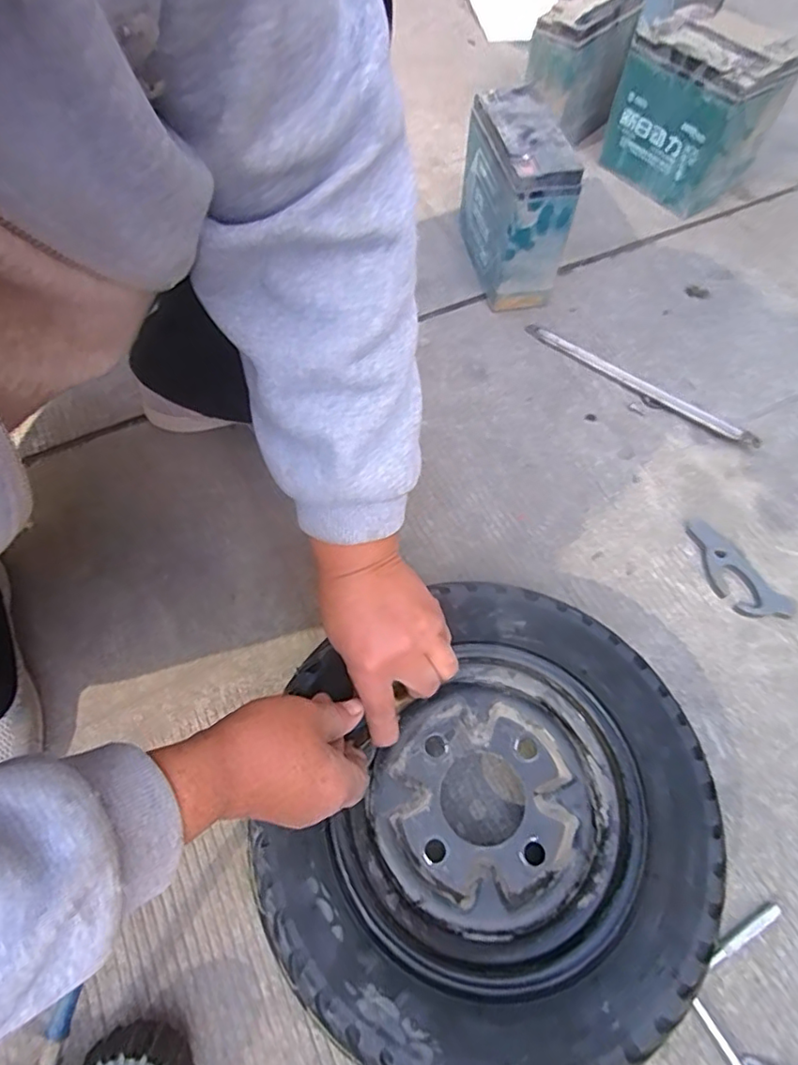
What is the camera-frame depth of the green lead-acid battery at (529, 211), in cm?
68.9
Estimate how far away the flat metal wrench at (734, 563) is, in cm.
55.4
